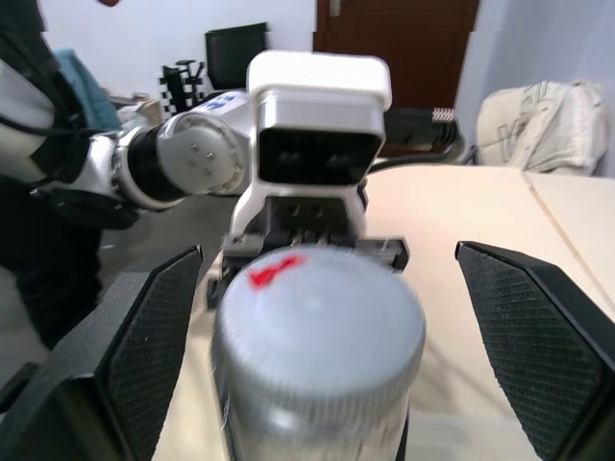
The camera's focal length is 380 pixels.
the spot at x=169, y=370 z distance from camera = 7.7 centimeters
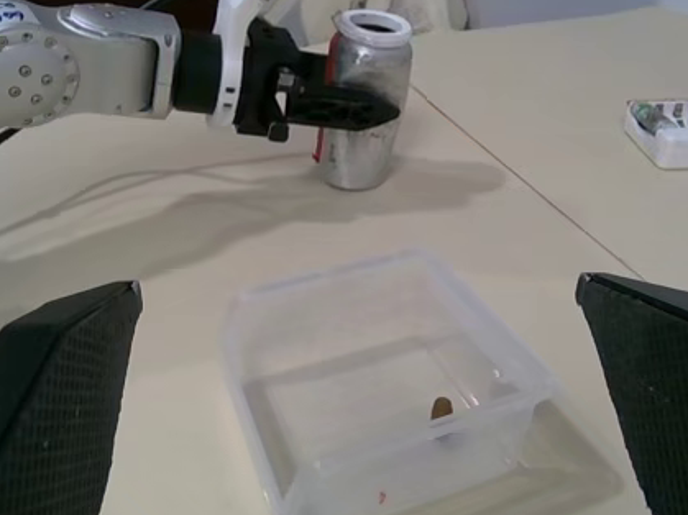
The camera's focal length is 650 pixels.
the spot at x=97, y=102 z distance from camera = 34.7 centimeters
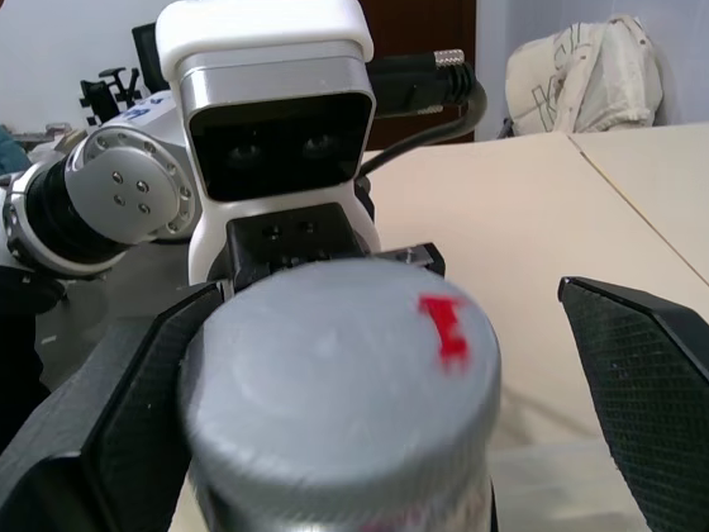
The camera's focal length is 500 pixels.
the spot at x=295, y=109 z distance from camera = 10.5 centimeters
